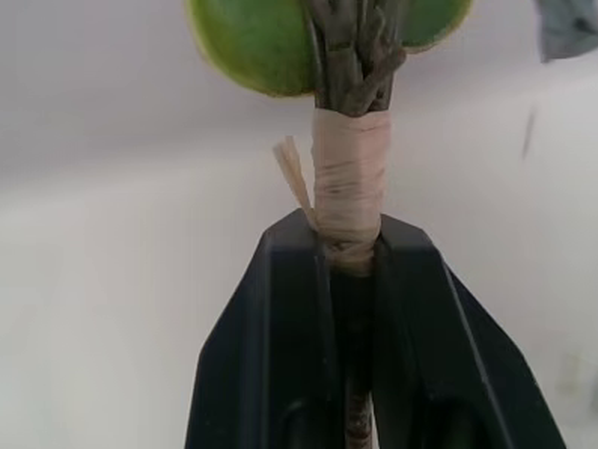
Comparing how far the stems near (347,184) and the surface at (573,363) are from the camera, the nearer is the stems near (347,184).
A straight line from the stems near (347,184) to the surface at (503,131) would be 157 millimeters long.
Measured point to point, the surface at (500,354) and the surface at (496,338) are 2 millimeters apart.
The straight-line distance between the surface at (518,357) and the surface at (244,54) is 54 millimeters.
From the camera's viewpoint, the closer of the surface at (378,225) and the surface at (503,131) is the surface at (378,225).
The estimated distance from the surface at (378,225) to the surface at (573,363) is 131 millimeters.
